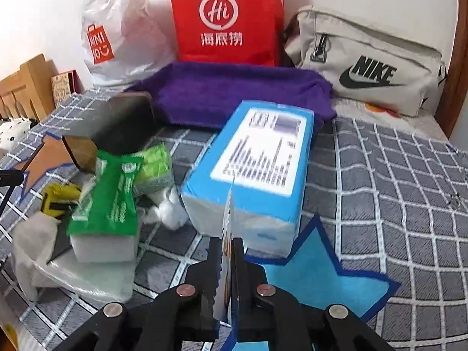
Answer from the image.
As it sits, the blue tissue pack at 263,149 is 58 millimetres tall.
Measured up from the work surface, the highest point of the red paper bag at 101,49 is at 166 millimetres.
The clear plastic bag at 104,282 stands 38 millimetres high.
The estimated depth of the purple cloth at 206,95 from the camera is 410 millimetres.
